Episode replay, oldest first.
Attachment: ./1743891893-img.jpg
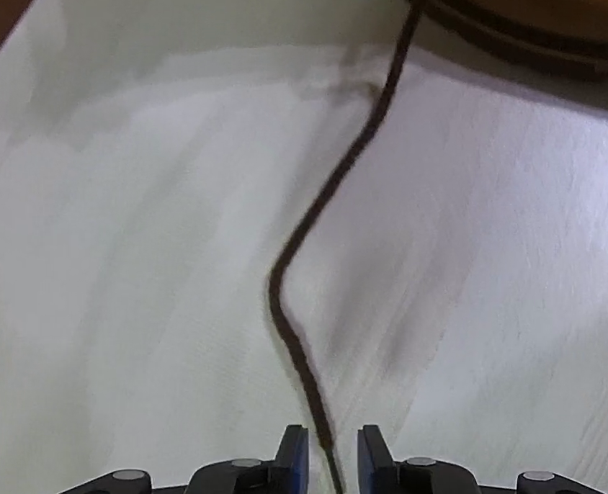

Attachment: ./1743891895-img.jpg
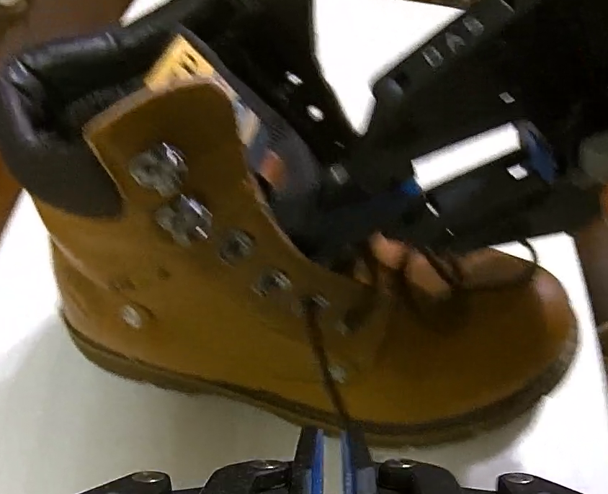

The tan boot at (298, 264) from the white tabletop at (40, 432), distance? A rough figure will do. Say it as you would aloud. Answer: Eighteen centimetres.
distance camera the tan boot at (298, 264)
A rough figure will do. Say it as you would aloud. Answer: Nineteen centimetres.
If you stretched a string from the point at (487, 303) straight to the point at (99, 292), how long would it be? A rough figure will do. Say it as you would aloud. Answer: Eighteen centimetres.
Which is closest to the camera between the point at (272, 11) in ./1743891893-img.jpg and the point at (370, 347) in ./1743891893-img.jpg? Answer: The point at (370, 347) in ./1743891893-img.jpg.
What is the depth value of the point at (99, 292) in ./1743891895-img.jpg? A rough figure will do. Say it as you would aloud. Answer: Twenty-one centimetres.
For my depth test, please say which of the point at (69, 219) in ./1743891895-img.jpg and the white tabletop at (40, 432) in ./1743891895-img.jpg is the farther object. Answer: The white tabletop at (40, 432) in ./1743891895-img.jpg.
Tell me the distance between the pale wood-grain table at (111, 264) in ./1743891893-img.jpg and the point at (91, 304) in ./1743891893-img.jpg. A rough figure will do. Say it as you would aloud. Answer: Two centimetres.
